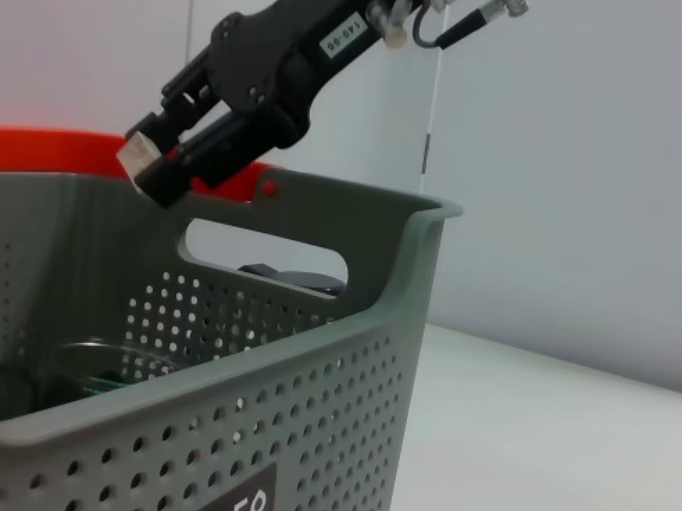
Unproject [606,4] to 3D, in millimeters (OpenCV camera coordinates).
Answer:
(254, -240, 812)

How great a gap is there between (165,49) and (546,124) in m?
0.43

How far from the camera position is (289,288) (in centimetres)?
45.6

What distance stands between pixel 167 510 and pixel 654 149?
0.69 meters

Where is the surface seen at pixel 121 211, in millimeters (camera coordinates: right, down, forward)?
(-127, -25, 496)

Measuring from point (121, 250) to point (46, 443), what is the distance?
319 millimetres

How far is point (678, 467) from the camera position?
60.9 centimetres

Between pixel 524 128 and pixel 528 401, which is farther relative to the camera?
pixel 524 128

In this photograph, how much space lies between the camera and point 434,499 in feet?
1.68

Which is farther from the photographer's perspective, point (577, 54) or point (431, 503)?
point (577, 54)

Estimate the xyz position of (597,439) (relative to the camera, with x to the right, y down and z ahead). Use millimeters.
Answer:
(196, 141, 643)

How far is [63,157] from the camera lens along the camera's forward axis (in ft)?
1.60

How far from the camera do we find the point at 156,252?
0.49m

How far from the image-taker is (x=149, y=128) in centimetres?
41.9

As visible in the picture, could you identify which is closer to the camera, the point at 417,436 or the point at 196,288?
the point at 196,288

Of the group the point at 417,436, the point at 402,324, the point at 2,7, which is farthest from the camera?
the point at 417,436

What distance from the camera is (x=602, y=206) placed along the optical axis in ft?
2.74

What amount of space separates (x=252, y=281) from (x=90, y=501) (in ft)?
0.86

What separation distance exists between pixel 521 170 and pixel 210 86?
526mm

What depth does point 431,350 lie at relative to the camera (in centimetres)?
81.8

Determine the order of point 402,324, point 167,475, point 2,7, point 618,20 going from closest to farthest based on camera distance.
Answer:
point 167,475 → point 402,324 → point 2,7 → point 618,20

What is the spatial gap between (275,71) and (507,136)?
20.83 inches

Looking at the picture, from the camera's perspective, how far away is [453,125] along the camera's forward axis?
89.4 cm
